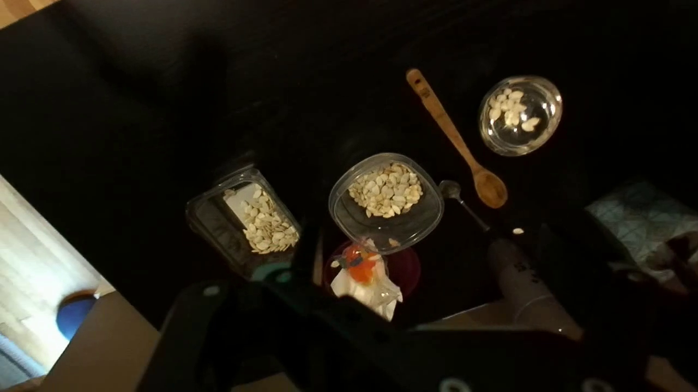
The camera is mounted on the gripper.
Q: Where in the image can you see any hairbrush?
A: Hairbrush not visible
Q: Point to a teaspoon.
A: (470, 210)
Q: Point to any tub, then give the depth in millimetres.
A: (406, 228), 678 mm
